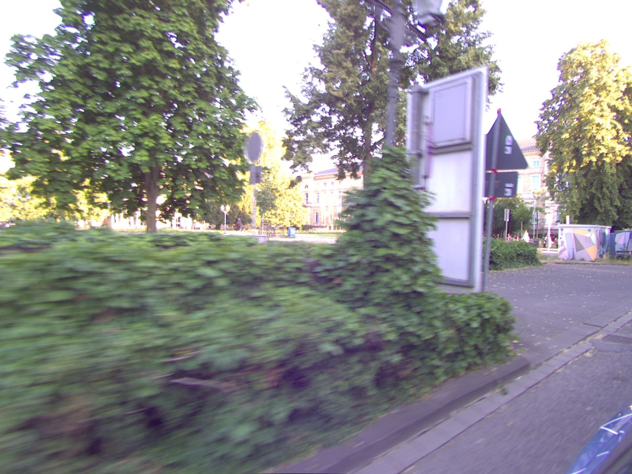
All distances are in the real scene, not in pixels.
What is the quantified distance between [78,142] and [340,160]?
1112 cm

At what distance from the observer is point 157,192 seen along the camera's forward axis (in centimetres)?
1454

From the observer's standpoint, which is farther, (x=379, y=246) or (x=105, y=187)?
(x=105, y=187)

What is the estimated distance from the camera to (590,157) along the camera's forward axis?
130 ft

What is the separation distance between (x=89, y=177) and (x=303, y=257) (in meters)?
14.0

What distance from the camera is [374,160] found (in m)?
3.78

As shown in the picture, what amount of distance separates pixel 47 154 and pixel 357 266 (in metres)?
14.5

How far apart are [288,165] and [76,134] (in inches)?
316

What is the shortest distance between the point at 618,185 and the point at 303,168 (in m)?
39.4

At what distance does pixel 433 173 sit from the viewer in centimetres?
433

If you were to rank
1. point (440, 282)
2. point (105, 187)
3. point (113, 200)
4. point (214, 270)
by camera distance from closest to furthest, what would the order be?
point (214, 270)
point (440, 282)
point (113, 200)
point (105, 187)

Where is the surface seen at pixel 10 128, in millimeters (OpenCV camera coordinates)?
(-10276, -3503, 12682)

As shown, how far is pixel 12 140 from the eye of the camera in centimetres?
1313

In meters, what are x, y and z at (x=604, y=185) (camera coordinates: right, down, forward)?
(29.60, -5.13, 41.67)

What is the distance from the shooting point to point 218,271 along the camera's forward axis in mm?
3068

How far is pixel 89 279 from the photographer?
2.37 metres

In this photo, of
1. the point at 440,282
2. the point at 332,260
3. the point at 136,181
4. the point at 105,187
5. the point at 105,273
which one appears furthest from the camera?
the point at 136,181

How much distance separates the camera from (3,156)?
13358mm

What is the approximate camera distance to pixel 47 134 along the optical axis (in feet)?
40.7

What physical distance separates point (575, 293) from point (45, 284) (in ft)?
35.1

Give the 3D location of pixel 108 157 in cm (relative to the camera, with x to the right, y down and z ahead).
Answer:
(-807, -295, 1482)

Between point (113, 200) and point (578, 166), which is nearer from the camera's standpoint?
point (113, 200)

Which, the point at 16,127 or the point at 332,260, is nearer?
the point at 332,260
